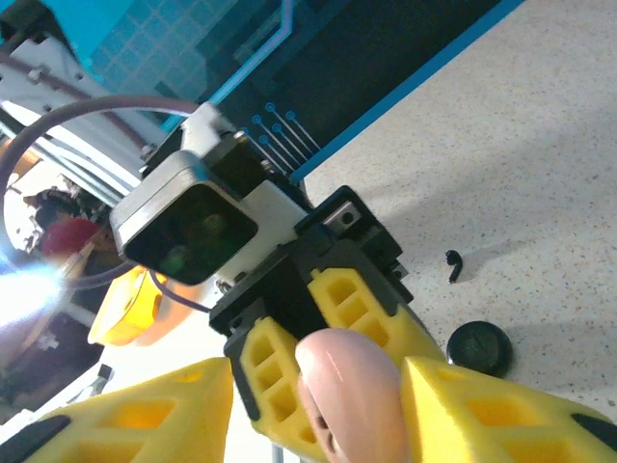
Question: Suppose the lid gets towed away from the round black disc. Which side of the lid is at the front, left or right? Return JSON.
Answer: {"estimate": "left"}

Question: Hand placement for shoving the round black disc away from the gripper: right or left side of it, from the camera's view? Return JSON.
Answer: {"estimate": "left"}

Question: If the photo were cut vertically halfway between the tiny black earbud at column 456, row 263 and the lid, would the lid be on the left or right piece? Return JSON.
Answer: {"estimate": "left"}

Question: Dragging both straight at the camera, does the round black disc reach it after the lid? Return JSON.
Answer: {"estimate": "yes"}

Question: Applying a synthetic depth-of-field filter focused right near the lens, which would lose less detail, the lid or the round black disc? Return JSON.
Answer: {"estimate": "the lid"}

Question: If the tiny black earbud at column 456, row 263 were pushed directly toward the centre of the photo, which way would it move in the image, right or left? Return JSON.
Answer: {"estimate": "left"}

